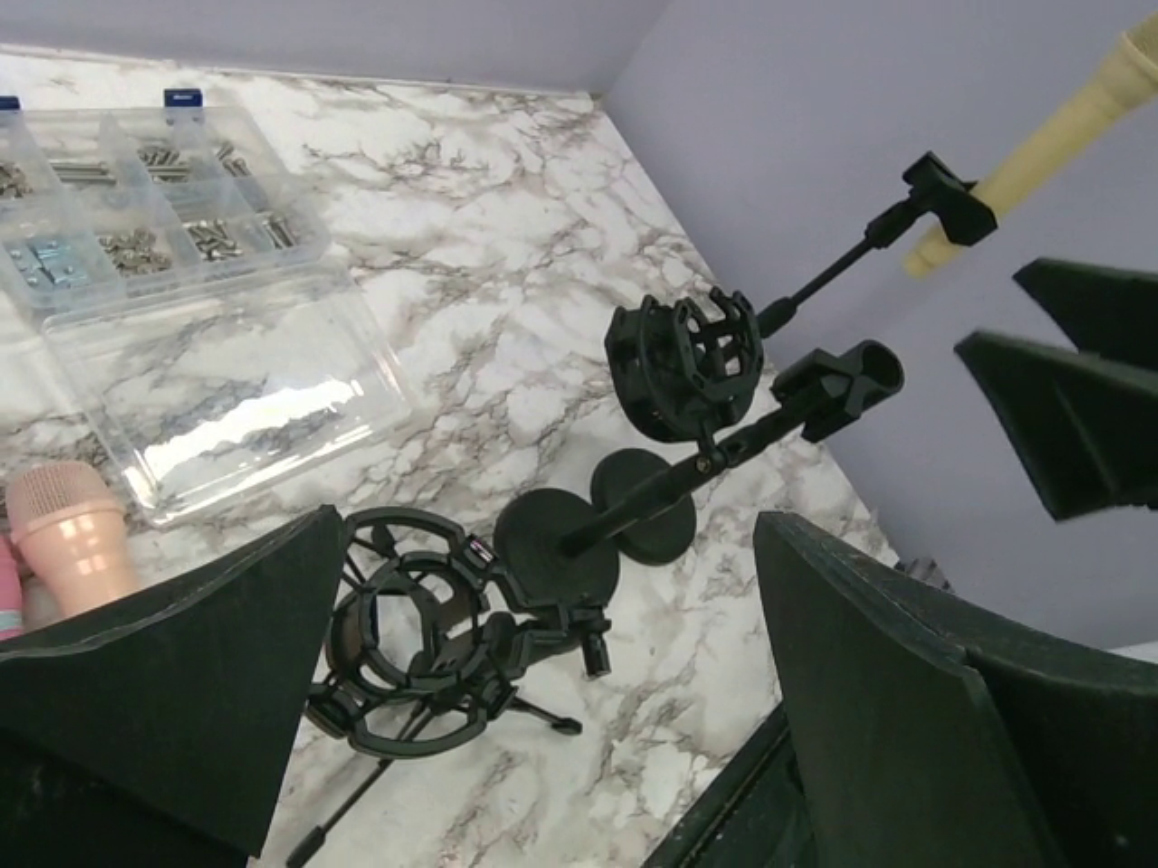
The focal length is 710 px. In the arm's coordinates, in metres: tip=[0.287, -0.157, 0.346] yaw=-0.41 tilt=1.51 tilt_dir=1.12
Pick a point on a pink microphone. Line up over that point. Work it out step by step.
Pink microphone: pixel (9, 579)
Where the gripper would land: (344, 696)
Gap right in the picture ≈ -0.129 m
Gap up in the picture ≈ 0.069 m
Picture right, in the arm's axes = (cos(yaw), sin(yaw)) = (cos(-0.41), sin(-0.41)) = (0.917, -0.399)
Picture up, in the arm's axes = (-sin(yaw), cos(yaw)) = (0.399, 0.917)
Move = gap right * picture right + gap up * picture up = -0.129 * (0.917, -0.399) + 0.069 * (0.399, 0.917) = (-0.091, 0.115) m
Target = tip + move = (0.287, -0.157) + (-0.091, 0.115) = (0.196, -0.042) m
Length of the move = sqrt((-0.091)^2 + 0.115^2) = 0.147 m
Already lined up (within 0.02 m)? 0.147 >= 0.02, so no
